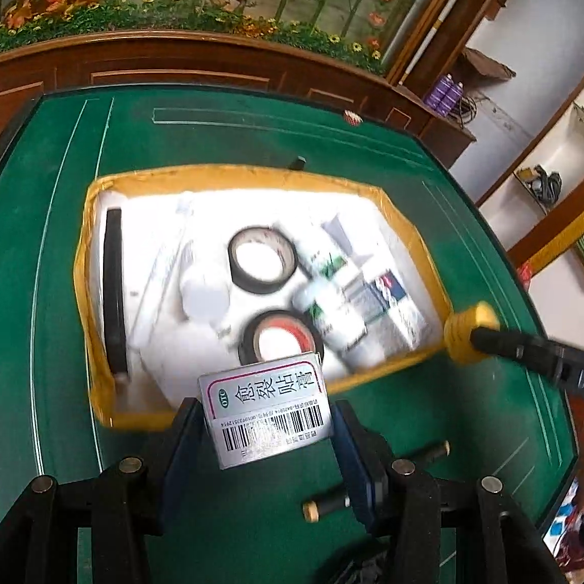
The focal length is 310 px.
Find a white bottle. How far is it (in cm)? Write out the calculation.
Location: (203, 261)
Endpoints: (179, 282), (231, 282)
Apparent size = 231 - 179 = 52 px
Real size ≈ 3.3 cm
Depth = focal length * real size / apparent size = 310 * 3.3 / 52 = 19.7 cm
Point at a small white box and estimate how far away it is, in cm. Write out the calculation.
Location: (268, 408)
Endpoints: (256, 364), (277, 454)
Apparent size = sqrt((277 - 256)^2 + (454 - 364)^2) = 92 px
Real size ≈ 3.3 cm
Depth = focal length * real size / apparent size = 310 * 3.3 / 92 = 11.1 cm
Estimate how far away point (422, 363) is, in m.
0.274
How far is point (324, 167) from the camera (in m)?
0.384
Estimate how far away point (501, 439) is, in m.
0.266
